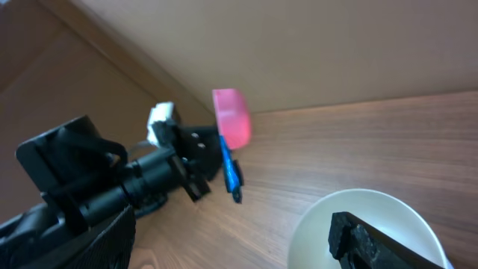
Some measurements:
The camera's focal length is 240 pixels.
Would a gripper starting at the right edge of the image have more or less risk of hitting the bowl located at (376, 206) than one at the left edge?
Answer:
more
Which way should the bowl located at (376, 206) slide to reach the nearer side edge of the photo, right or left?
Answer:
right
